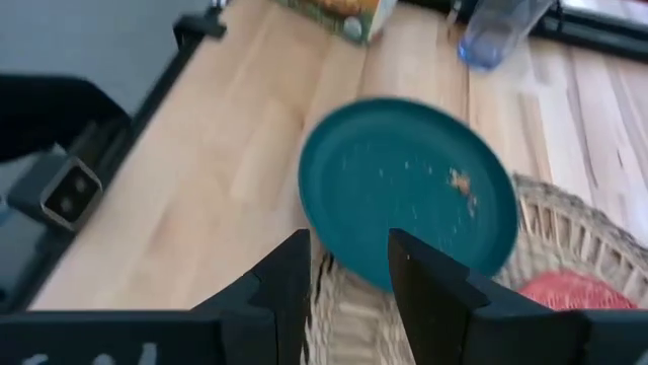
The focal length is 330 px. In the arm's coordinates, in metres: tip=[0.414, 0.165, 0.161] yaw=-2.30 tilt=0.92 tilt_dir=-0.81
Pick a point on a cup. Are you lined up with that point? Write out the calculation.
Cup: at (502, 21)
Spot straight below the gripper: (312, 323)
Gap right in the picture ≈ 0.214 m
Gap up in the picture ≈ 0.324 m
Picture right, in the arm's axes = (cos(yaw), sin(yaw)) = (cos(-2.30), sin(-2.30)) = (-0.666, -0.746)
Picture up, in the arm's axes = (-sin(yaw), cos(yaw)) = (0.746, -0.666)
Move = gap right * picture right + gap up * picture up = 0.214 * (-0.666, -0.746) + 0.324 * (0.746, -0.666) = (0.099, -0.375) m
Goal = tip + move = (0.414, 0.165) + (0.099, -0.375) = (0.513, -0.210) m
Distance to move = sqrt(0.099^2 + (-0.375)^2) = 0.388 m
Lined up (within 0.02 m)? 0.388 >= 0.02, so no
